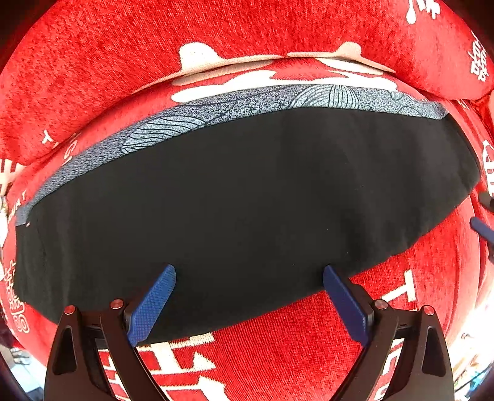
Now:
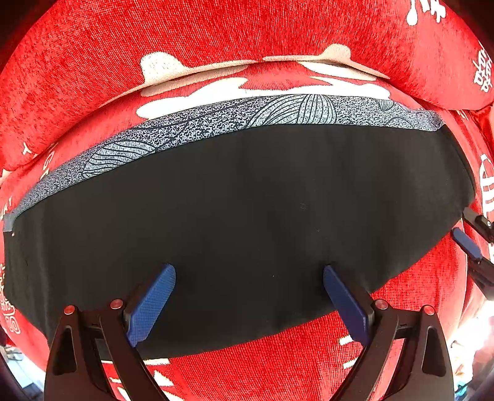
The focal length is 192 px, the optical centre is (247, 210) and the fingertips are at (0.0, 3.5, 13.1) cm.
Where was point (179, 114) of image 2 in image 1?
[227, 95]
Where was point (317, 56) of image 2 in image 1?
[332, 53]
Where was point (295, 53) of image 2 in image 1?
[314, 49]
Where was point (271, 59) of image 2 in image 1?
[294, 54]
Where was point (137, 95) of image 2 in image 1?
[169, 84]
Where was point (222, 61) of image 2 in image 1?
[253, 55]
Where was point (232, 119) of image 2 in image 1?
[276, 100]
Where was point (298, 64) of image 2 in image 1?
[316, 60]
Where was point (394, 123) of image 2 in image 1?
[405, 111]
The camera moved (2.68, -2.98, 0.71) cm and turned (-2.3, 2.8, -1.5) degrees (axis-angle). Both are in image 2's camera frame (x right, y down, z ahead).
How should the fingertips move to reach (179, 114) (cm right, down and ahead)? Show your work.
In image 1: (227, 95)
Lens distortion: too large to triangulate
Estimated depth ~ 13.6 cm
Right of the camera ~ -5.6 cm
Down from the camera ~ -7.9 cm
From the fingertips = (right, down, depth) - fingertips = (-5.6, -7.9, 13.6) - (0.0, 3.5, 13.1) = (-5.6, -11.4, 0.5) cm
Between the fingers? no
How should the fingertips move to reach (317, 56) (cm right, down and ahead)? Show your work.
In image 1: (332, 53)
Lens distortion: too large to triangulate
Estimated depth ~ 14.6 cm
Right of the camera ~ 7.5 cm
Down from the camera ~ -16.7 cm
From the fingertips = (right, down, depth) - fingertips = (7.5, -16.7, 14.6) - (0.0, 3.5, 13.1) = (7.5, -20.2, 1.5) cm
Between the fingers? no
